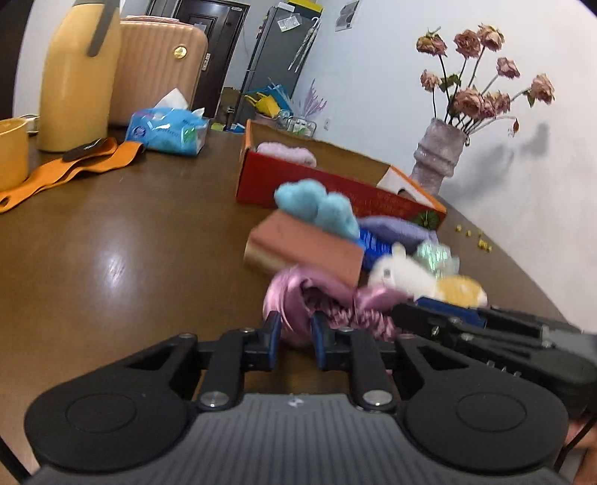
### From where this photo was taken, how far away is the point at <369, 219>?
About 33.3 cm.

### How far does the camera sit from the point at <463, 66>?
That's 80.9 cm.

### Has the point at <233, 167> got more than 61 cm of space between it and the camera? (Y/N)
N

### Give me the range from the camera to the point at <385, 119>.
Looks like 131.3 cm.

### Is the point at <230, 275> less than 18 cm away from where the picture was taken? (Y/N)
N

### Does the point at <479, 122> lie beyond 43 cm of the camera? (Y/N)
Y

